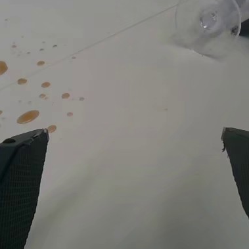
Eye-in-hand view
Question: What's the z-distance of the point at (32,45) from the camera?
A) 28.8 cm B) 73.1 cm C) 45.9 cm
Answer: A) 28.8 cm

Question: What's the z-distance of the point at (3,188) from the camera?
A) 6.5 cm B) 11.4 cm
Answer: A) 6.5 cm

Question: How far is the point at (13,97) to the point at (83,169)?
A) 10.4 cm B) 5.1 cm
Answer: A) 10.4 cm

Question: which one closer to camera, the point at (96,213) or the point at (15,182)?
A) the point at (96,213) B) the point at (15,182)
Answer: B) the point at (15,182)

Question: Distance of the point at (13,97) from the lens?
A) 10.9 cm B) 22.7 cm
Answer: B) 22.7 cm

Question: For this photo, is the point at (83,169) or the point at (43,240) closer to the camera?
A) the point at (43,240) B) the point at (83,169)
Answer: A) the point at (43,240)

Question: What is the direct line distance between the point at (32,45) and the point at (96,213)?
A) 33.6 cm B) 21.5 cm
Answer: B) 21.5 cm

